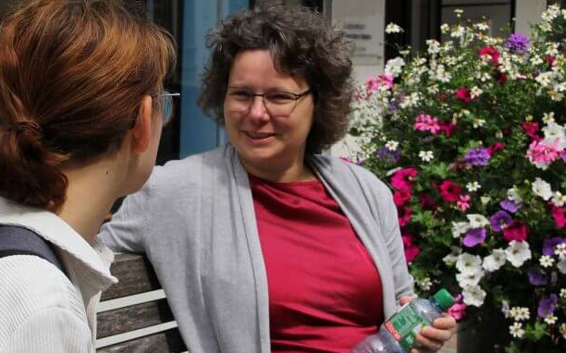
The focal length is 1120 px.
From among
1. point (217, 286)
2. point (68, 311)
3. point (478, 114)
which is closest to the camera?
point (68, 311)

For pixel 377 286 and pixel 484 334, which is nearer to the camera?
pixel 377 286

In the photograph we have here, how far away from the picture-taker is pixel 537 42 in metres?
4.12

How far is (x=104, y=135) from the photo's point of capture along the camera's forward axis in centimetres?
160

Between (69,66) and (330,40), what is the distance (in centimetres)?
150

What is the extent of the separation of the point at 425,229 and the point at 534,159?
0.44 metres

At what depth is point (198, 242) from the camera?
2.71 m

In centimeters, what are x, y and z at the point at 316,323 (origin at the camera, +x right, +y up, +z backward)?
(8, -36, -278)

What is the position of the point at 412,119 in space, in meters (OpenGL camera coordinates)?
(0.46, 0.20, -4.08)

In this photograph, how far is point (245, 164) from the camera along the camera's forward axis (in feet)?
9.66

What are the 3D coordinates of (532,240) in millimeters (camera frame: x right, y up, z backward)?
(802, -209, -3687)

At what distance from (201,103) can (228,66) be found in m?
0.17

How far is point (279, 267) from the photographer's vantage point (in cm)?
278

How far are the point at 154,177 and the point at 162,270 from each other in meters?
0.24

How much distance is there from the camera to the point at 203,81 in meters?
3.10

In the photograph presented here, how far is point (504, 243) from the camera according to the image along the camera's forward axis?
3676 millimetres

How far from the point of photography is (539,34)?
420 centimetres

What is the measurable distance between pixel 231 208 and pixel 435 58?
1.78m

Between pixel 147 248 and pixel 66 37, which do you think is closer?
pixel 66 37

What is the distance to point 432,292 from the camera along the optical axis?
382cm

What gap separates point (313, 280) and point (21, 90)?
1374 mm

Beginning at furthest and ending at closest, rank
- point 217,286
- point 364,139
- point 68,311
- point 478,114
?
point 364,139, point 478,114, point 217,286, point 68,311
